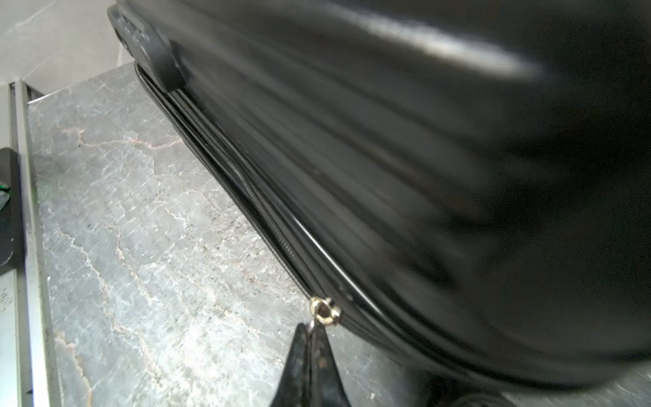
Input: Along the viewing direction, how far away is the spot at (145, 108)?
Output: The spot at (145, 108) is at a depth of 0.358 meters.
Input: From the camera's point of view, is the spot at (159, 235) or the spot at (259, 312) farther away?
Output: Comparing how far the spot at (259, 312) and the spot at (159, 235) are from the camera, the farther is the spot at (159, 235).
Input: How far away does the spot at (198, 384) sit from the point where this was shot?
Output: Looking through the camera, the spot at (198, 384) is about 0.170 meters away.
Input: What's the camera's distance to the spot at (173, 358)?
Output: The camera sees the spot at (173, 358) at a depth of 0.179 meters.
